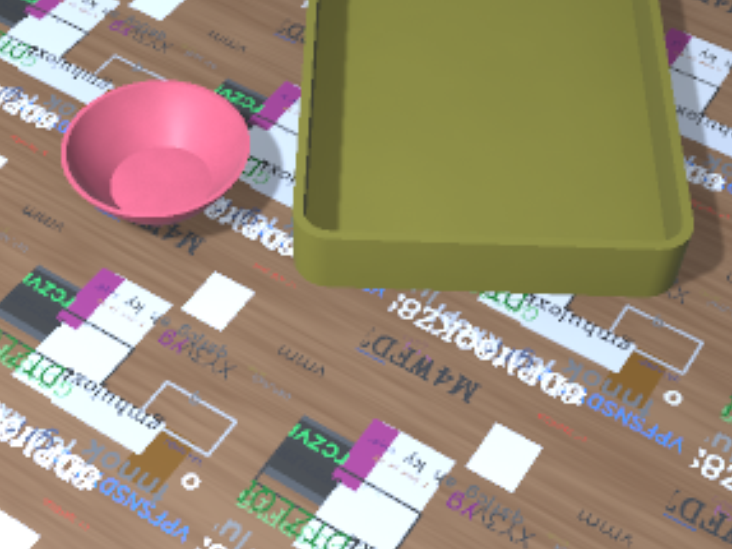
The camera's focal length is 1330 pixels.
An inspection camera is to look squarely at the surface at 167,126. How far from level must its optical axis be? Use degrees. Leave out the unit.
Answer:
38
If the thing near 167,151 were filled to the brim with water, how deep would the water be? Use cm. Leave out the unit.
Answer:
3
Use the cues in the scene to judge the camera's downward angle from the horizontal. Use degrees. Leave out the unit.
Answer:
51
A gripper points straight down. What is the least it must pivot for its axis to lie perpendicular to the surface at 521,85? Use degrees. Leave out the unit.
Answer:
0
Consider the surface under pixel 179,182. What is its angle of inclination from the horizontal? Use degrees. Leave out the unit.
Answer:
0
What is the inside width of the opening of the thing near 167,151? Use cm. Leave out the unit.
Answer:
9
